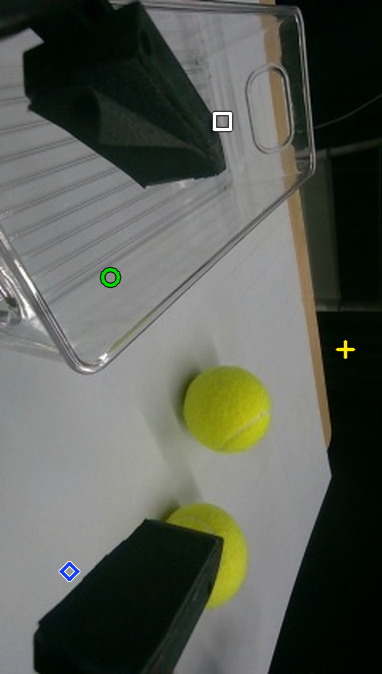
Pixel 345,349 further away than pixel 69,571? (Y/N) Y.
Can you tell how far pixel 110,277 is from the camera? 208 millimeters.
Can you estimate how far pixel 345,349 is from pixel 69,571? 1673 millimeters.
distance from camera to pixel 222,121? 287 millimeters.
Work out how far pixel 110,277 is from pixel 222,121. 181 millimeters.
